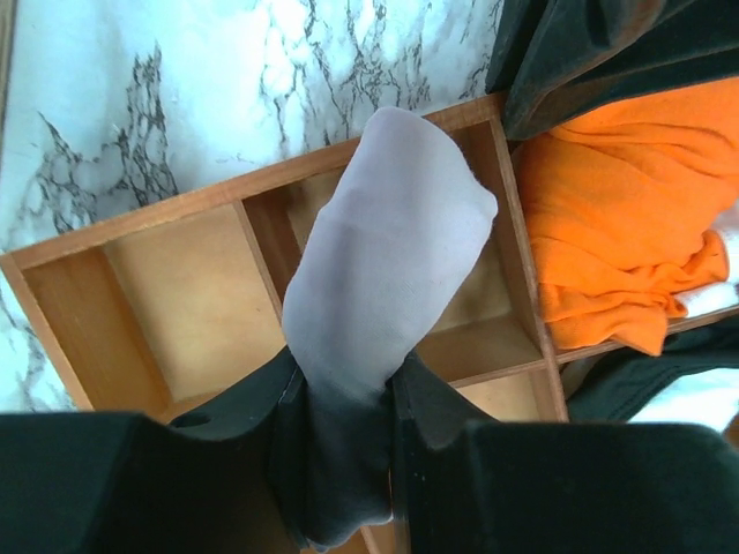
Input: Which one is more distant from the lens: pixel (490, 344) or pixel (346, 148)?
Output: pixel (490, 344)
Input: Which is more close to camera, pixel (662, 88) or pixel (86, 362)?
Output: pixel (662, 88)
Input: What depth would a depth sensor at the camera report for pixel (249, 429)?
Output: around 6.1 centimetres
Input: Taking depth into account, what's the distance between pixel (144, 147) and pixel (490, 344)?
Output: around 16.3 centimetres
Input: Camera distance of pixel (28, 521)?
Output: around 3.0 centimetres
Input: what is distance of pixel (144, 147) to the camera
Output: around 18.8 centimetres
